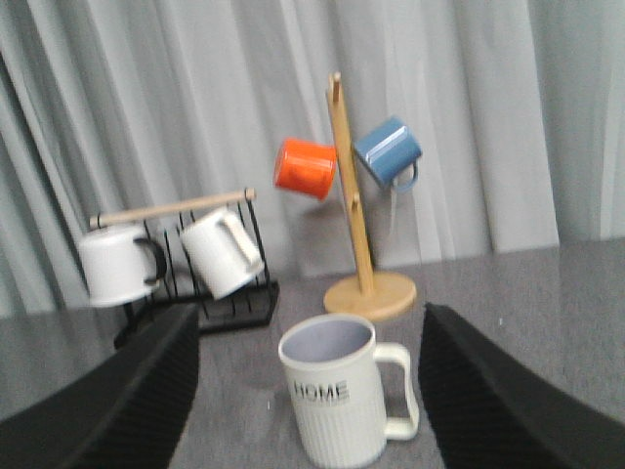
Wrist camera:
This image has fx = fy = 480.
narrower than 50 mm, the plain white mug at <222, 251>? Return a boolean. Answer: false
